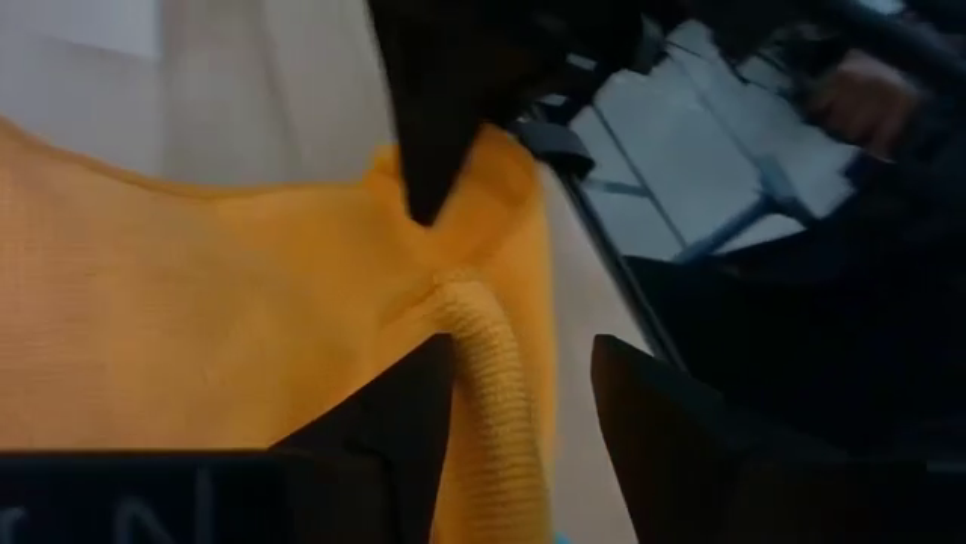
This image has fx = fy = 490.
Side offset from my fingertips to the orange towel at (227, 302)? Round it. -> From here, 9 cm left.
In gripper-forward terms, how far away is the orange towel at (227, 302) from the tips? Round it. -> Estimated 3 cm.
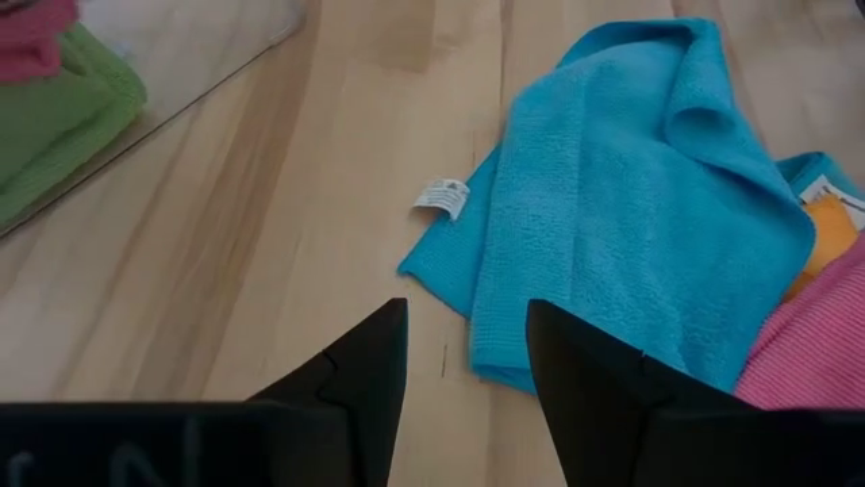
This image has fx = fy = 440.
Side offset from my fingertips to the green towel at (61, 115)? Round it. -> From here, 16 cm left.
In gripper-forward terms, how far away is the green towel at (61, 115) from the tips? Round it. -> Estimated 8 cm.
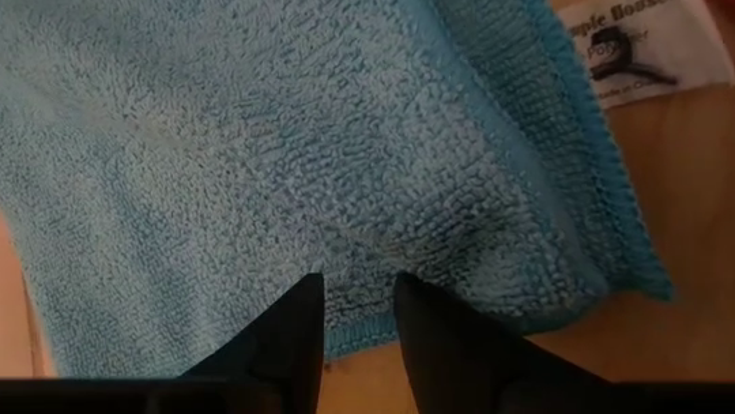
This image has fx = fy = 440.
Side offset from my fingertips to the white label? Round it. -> From here, 5 cm right.
